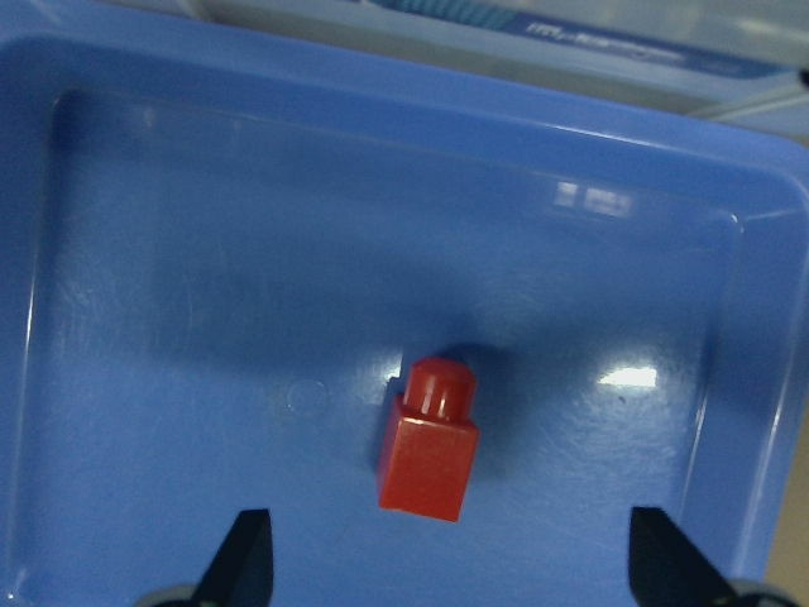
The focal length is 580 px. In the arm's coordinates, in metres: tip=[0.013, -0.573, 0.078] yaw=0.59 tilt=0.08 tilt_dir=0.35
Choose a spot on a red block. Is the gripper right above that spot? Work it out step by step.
Red block: at (431, 436)
Going straight down, the gripper lands at: (430, 444)
Offset right in the image ≈ 0.001 m
Offset up in the image ≈ 0.003 m
Image right, in the arm's axes = (cos(yaw), sin(yaw)) = (cos(0.59), sin(0.59)) = (0.831, 0.556)
Image up, in the arm's axes = (-sin(yaw), cos(yaw)) = (-0.556, 0.831)
Move = offset right × image right + offset up × image up = 0.001 × (0.831, 0.556) + 0.003 × (-0.556, 0.831) = (-0.001, 0.003) m
Target = tip + move = (0.013, -0.573) + (-0.001, 0.003) = (0.012, -0.570) m
Distance to move = √((-0.001)² + 0.003²) = 0.003 m
Lined up (within 0.02 m)? 0.003 < 0.02, so yes
